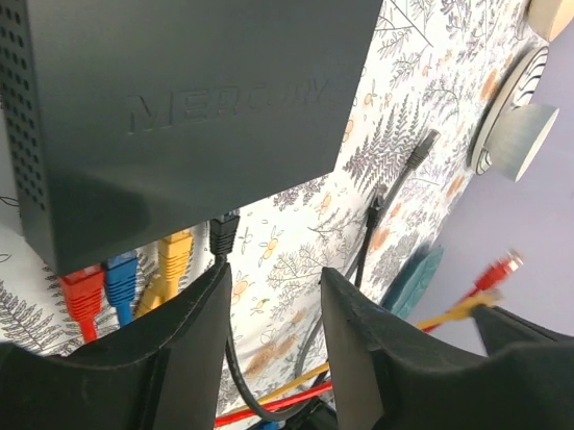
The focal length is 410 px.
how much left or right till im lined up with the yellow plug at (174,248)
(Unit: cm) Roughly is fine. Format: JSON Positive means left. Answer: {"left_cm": 4}
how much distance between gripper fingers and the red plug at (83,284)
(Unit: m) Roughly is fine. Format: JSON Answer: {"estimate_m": 0.07}
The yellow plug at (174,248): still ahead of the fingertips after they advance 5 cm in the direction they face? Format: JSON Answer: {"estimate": false}
